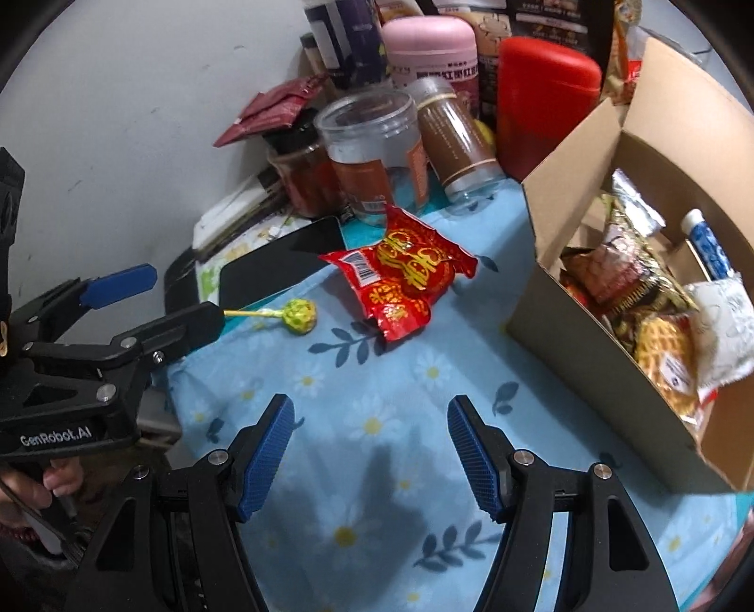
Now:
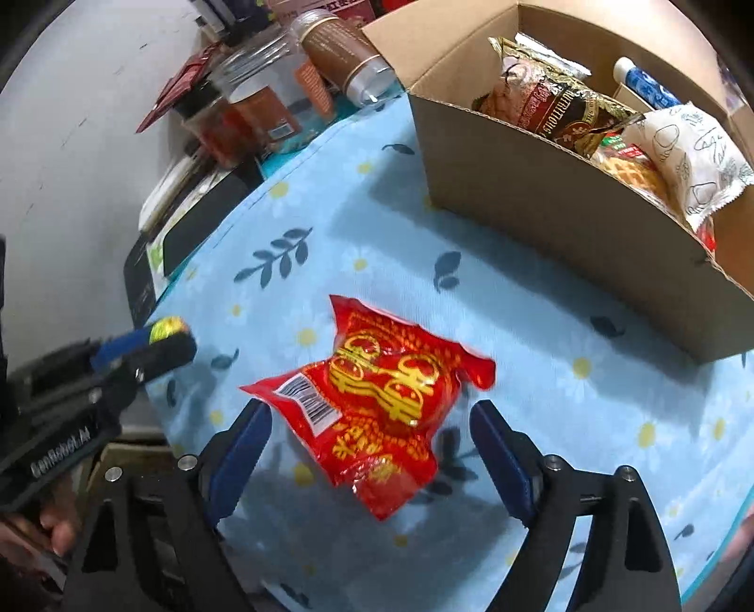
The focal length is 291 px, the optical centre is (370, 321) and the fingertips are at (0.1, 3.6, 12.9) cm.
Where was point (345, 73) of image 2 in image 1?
[452, 169]
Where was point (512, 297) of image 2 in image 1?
[547, 428]
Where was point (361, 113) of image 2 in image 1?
[455, 210]
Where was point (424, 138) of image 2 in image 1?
[528, 290]
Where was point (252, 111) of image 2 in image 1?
[354, 178]
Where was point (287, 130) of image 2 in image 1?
[382, 206]
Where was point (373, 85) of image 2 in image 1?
[472, 187]
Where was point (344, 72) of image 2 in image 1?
[451, 168]
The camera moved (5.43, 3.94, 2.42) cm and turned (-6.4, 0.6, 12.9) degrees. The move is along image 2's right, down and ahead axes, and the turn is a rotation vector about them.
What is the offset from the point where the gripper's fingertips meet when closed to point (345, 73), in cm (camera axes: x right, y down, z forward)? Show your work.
In image 1: (452, 169)
Lens distortion: too large to triangulate
Depth by eye ≈ 17.4 cm
Right of the camera ≈ -2.1 cm
Down from the camera ≈ -20.6 cm
Offset = (right, down, depth) - fingertips = (-2.1, -20.6, 17.4) - (0.1, 3.6, 12.9) = (-2.2, -24.2, 4.5) cm
Would closing now pinch that exact spot? no
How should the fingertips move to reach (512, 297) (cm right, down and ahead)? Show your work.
In image 1: (547, 428)
Lens distortion: too large to triangulate
Depth by eye ≈ 14.6 cm
Right of the camera ≈ 7.8 cm
Down from the camera ≈ -1.3 cm
Offset = (right, down, depth) - fingertips = (7.8, -1.3, 14.6) - (0.1, 3.6, 12.9) = (7.7, -4.9, 1.7) cm
Would closing now pinch that exact spot? no
